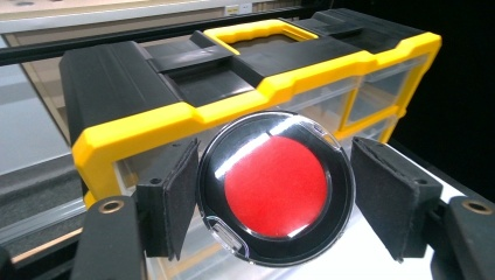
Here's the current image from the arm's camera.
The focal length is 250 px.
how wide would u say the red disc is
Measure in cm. 3.3 cm
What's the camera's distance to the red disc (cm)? 8.1 cm
